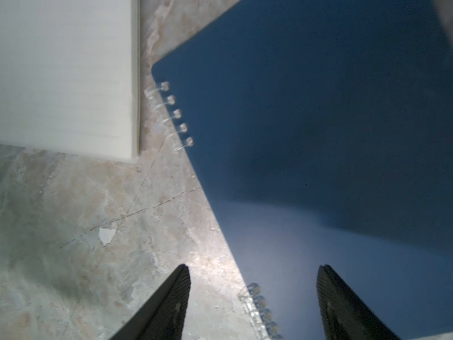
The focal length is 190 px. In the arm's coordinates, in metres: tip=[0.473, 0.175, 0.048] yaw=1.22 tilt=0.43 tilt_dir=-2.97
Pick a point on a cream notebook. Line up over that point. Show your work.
Cream notebook: pixel (61, 52)
Spot straight below the gripper: (263, 238)
Offset right in the picture: about -0.160 m
Offset up in the picture: about 0.128 m
Picture right, in the arm's axes = (cos(yaw), sin(yaw)) = (cos(1.22), sin(1.22)) = (0.344, 0.939)
Picture up, in the arm's axes = (-sin(yaw), cos(yaw)) = (-0.939, 0.344)
Move = offset right * picture right + offset up * picture up = -0.160 * (0.344, 0.939) + 0.128 * (-0.939, 0.344) = (-0.175, -0.106) m
Target = tip + move = (0.473, 0.175) + (-0.175, -0.106) = (0.298, 0.069) m
Length of the move = sqrt((-0.175)^2 + (-0.106)^2) = 0.205 m
Lined up already (within 0.02 m)? 0.205 >= 0.02, so no
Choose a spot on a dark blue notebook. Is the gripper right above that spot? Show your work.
Dark blue notebook: pixel (342, 156)
Spot straight below the gripper: (263, 238)
Offset right in the picture: about 0.048 m
Offset up in the picture: about 0.055 m
Picture right, in the arm's axes = (cos(yaw), sin(yaw)) = (cos(1.22), sin(1.22)) = (0.344, 0.939)
Picture up, in the arm's axes = (-sin(yaw), cos(yaw)) = (-0.939, 0.344)
Move = offset right * picture right + offset up * picture up = 0.048 * (0.344, 0.939) + 0.055 * (-0.939, 0.344) = (-0.035, 0.064) m
Target = tip + move = (0.473, 0.175) + (-0.035, 0.064) = (0.438, 0.239) m
Length of the move = sqrt((-0.035)^2 + 0.064^2) = 0.073 m
Lined up (within 0.02 m)? 0.073 >= 0.02, so no
